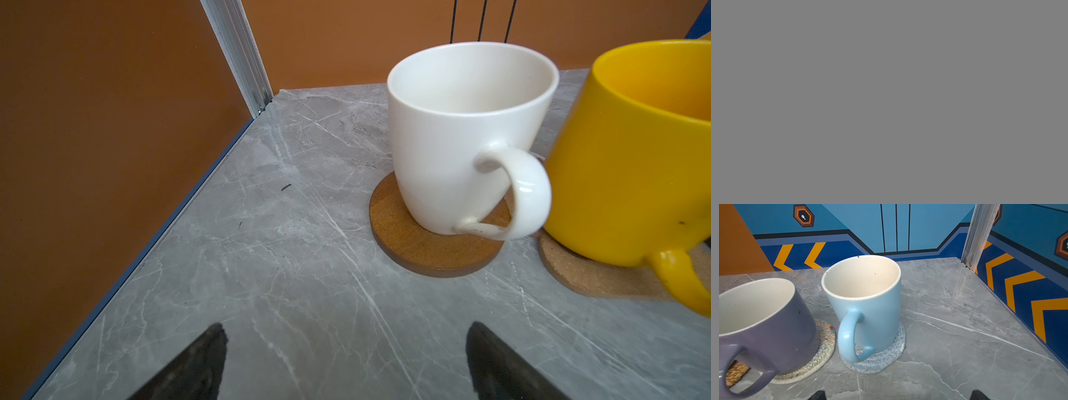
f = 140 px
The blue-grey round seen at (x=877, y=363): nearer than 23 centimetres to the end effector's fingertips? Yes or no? Yes.
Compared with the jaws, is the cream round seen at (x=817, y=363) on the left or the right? Left.
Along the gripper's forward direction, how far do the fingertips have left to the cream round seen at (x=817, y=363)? Around 8.9 centimetres.
